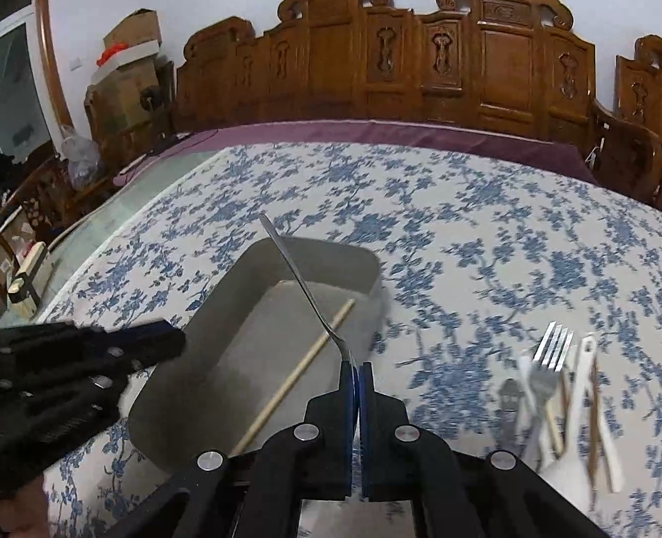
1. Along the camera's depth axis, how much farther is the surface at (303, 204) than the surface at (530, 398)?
About 245 mm
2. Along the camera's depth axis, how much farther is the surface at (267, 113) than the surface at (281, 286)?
About 1036 mm
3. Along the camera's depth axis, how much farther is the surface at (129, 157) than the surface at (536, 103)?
About 581 mm
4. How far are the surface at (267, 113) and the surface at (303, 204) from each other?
About 1166 mm
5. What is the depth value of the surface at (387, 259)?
About 311 mm
